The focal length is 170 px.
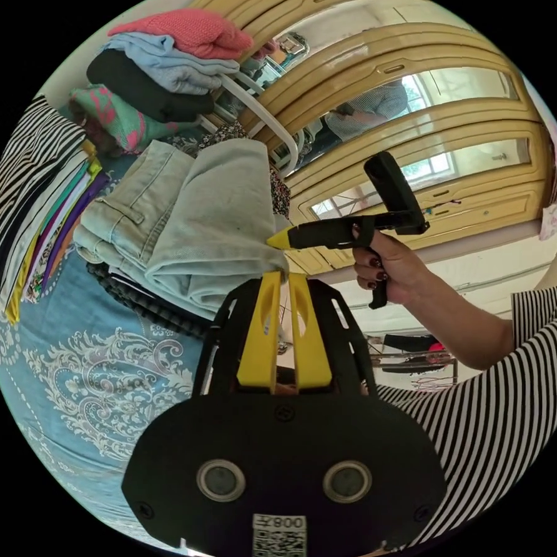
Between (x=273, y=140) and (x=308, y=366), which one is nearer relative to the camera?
(x=308, y=366)

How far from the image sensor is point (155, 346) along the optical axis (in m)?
0.432

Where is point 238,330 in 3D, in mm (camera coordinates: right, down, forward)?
(-19, 25, 82)

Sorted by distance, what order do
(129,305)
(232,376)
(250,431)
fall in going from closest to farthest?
1. (250,431)
2. (232,376)
3. (129,305)

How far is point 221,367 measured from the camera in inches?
2.58

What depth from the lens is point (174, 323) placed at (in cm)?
41.9

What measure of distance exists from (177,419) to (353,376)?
68 millimetres

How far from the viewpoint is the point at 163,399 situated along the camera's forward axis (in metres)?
0.412

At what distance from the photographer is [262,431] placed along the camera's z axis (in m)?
0.041

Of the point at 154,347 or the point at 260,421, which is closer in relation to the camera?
the point at 260,421

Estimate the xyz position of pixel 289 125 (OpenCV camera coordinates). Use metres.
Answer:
(0.035, -0.583, 0.519)

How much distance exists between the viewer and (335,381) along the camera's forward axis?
0.198ft

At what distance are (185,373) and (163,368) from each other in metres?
0.076

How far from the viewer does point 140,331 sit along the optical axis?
0.404 metres

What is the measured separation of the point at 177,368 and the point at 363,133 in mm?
1074

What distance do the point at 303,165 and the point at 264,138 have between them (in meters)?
0.221

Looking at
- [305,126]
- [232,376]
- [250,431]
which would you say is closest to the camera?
[250,431]

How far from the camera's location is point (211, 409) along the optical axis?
4.6 centimetres

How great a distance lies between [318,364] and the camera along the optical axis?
67 millimetres

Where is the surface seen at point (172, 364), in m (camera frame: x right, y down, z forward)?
(-0.335, 0.268, 0.456)

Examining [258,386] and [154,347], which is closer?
[258,386]

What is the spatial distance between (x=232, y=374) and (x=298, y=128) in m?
0.779
